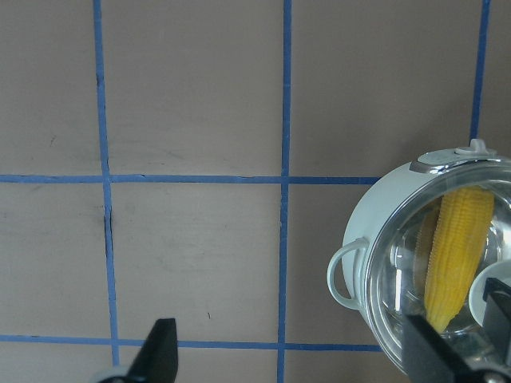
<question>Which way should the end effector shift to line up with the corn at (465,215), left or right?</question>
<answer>Right.</answer>
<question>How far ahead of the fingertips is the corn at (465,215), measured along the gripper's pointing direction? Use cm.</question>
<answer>23.6 centimetres.</answer>
